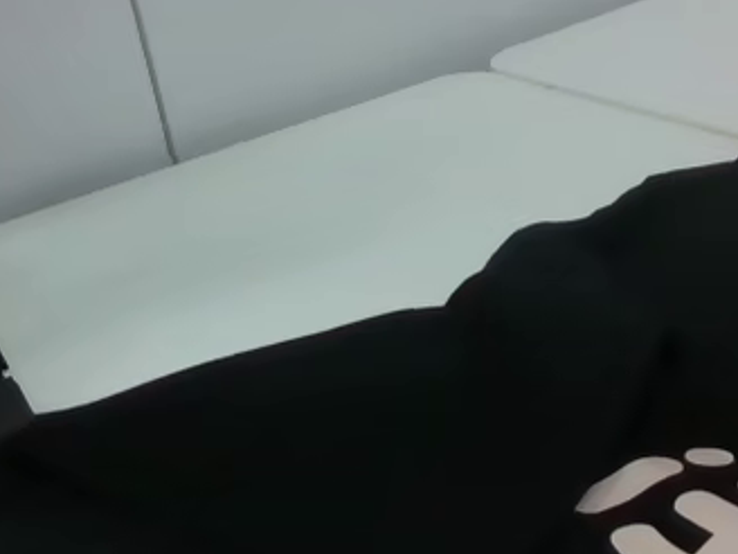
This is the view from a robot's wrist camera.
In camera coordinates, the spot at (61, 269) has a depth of 67.7 centimeters.
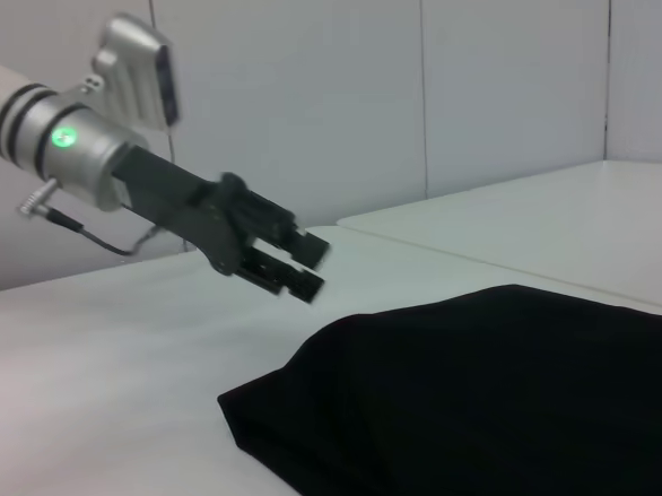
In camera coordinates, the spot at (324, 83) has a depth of 92.2 centimeters.
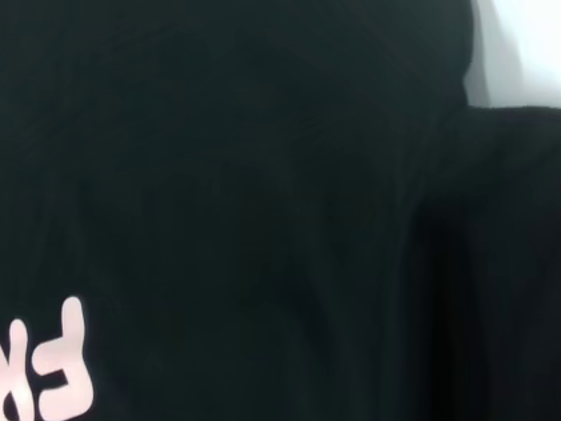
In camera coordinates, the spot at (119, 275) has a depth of 32.3 centimeters.
